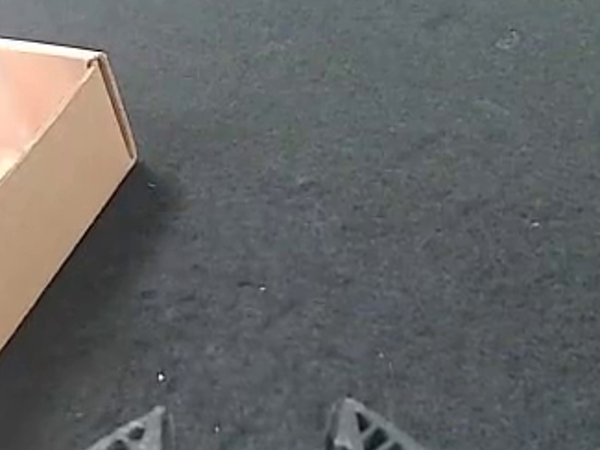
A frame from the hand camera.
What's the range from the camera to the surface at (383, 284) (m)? about 0.263 m
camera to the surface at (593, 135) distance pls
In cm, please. about 29.3 cm
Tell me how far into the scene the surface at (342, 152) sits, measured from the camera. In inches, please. about 12.1 in
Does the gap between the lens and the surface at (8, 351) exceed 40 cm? no
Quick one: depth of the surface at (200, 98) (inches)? about 13.5 in
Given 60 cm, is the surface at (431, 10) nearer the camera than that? yes
